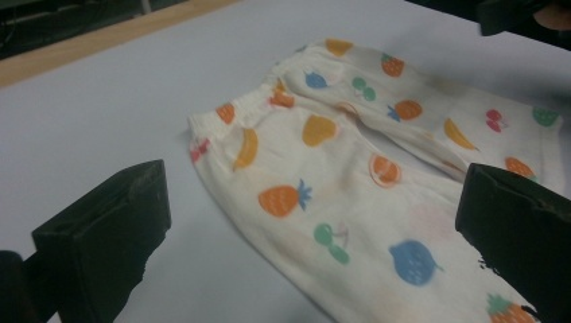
Q1. How far does pixel <221, 179> lie from the point of view of this shot?
A1. 8 inches

Q2. What's the distance to the pants at <337, 167> from the camera position?
A2. 9 inches

Q3. From where the camera is, is pixel <80, 45> the more distant one compared to pixel <428, 294>? Write 1 for yes and 0 for no.
A3. 1

Q4. How far from the camera would you say pixel <123, 27> is?
A4. 16 inches

Q5. Could you tell me how far apart the pants at <337, 167> and pixel <428, 294> really are?
A5. 4 inches

Q6. Next: pixel <381, 175> or pixel <369, 267>, which is closer to the camera?
A6. Pixel <369, 267>

Q7. distance from pixel <123, 27> to pixel <221, 179>?
A7. 13 inches

Q8. Can you estimate how far pixel <381, 175> is from pixel <113, 222>?
A8. 7 inches

